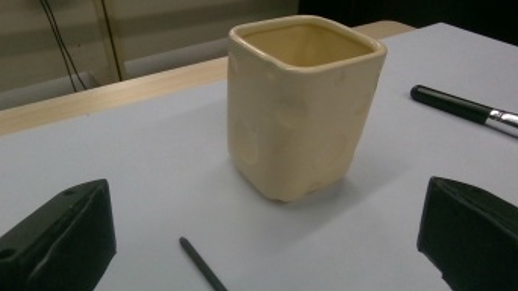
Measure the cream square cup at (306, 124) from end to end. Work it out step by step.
Real size ≈ 13.1 cm
Endpoints: (306, 15), (306, 193)
Apparent size = 193 - 15 = 178 px
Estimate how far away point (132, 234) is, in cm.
22.7
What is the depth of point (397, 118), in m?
0.340
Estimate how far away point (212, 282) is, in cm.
19.9
